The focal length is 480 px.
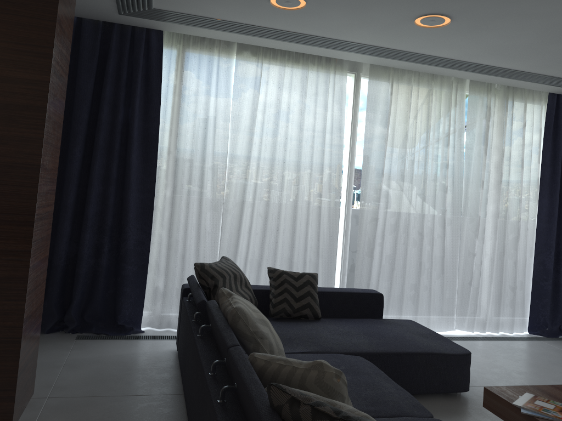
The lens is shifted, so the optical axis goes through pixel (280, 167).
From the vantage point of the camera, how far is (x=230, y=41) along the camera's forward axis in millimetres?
4391

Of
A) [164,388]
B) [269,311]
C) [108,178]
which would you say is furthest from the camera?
[108,178]

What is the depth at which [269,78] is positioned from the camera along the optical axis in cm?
447

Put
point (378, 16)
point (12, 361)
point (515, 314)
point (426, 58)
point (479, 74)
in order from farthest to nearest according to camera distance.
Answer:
1. point (515, 314)
2. point (479, 74)
3. point (426, 58)
4. point (378, 16)
5. point (12, 361)

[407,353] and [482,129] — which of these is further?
[482,129]

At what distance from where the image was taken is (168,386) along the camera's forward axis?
3.00 meters

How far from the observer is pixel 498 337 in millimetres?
4791

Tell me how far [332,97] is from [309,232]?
1287mm

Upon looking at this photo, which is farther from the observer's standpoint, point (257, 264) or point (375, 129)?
point (375, 129)

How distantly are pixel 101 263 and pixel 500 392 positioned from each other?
3.01m

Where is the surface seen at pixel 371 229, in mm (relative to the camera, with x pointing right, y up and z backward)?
(859, -597, -4613)

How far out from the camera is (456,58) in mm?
4243

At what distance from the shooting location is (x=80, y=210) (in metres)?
4.00

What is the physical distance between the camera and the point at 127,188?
4021 millimetres

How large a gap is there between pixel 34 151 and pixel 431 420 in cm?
224

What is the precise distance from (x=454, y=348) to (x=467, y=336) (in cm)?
167

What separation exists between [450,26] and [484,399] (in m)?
2.44

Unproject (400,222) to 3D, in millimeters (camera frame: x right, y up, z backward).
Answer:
(1160, -535, -4709)

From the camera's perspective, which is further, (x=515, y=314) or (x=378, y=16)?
(x=515, y=314)

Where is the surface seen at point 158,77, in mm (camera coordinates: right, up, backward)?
(-1050, 769, -4149)

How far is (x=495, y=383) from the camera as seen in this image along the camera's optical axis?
11.5 feet

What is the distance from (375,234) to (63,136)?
2878 millimetres

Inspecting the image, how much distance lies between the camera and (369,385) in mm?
2445
